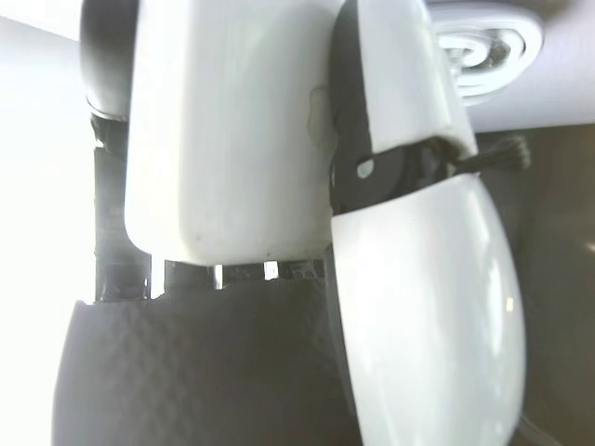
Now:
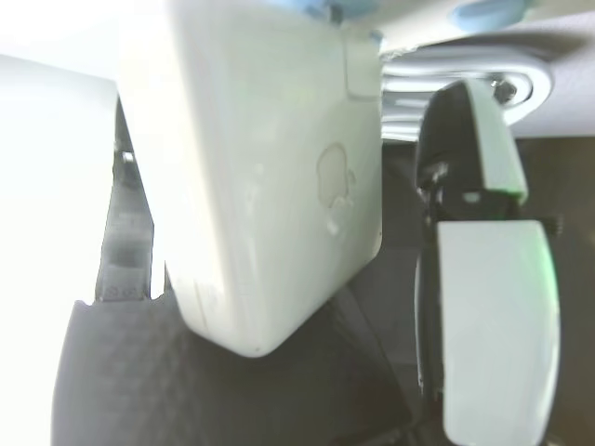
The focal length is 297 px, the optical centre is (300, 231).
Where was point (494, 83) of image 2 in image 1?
[490, 42]
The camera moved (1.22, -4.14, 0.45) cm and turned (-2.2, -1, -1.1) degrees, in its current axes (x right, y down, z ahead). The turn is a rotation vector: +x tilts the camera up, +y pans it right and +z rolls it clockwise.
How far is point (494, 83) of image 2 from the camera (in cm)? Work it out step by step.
In image 1: (490, 42)
Lens distortion: too large to triangulate
Estimated depth ~ 18.3 cm
